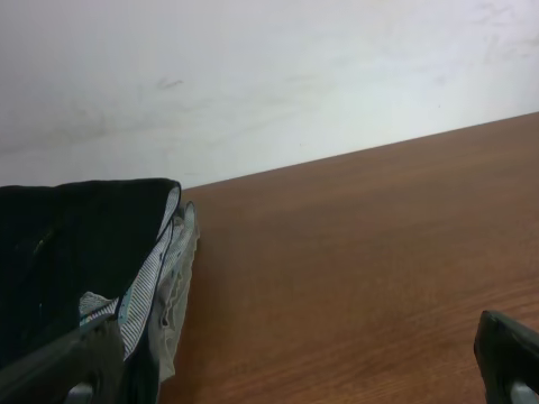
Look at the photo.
you're the gripper. is the grey garment located at (172, 291) less than 51cm from your fingertips?
Answer:
yes
Horizontal alignment with the dark fabric located at (43, 242) requires moving which way, left or right?
Answer:
left
How far ahead, along the approach direction, is the dark fabric located at (43, 242) from the gripper fingers? Roughly is fine.
Answer:
approx. 20cm
